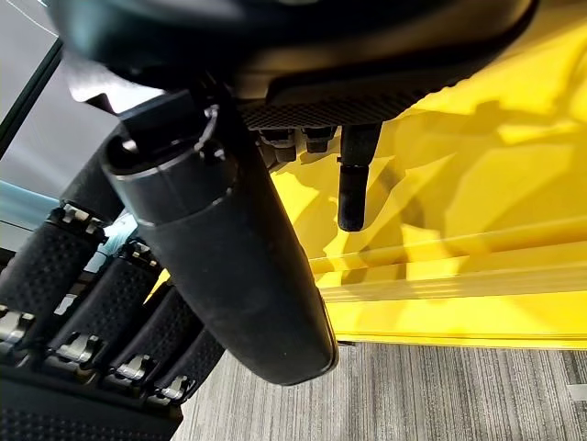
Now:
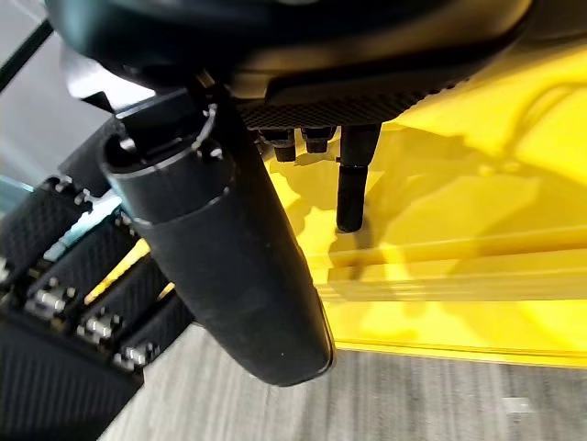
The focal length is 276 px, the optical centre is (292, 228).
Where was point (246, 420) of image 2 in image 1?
[291, 416]
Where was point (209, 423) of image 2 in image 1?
[255, 419]
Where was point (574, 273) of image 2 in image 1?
out of view
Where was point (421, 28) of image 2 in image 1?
on the gripper
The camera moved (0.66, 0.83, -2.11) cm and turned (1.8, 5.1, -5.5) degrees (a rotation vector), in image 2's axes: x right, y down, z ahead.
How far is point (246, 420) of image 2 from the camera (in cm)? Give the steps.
Match in image 1: (291, 416)
Lens distortion: small
Corrected for the turn = (291, 416) rotated by (-1.8, -5.1, 5.5) degrees = (247, 428)
Parallax in y = 428 - 420 = 8 px, too small to triangulate
Estimated depth ≈ 77.6 cm
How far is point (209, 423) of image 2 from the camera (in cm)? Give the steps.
Match in image 1: (255, 419)
Lens distortion: small
Corrected for the turn = (255, 419) rotated by (-1.8, -5.1, 5.5) degrees = (209, 430)
Parallax in y = 430 - 423 = 7 px, too small to triangulate
Estimated depth ≈ 83.8 cm
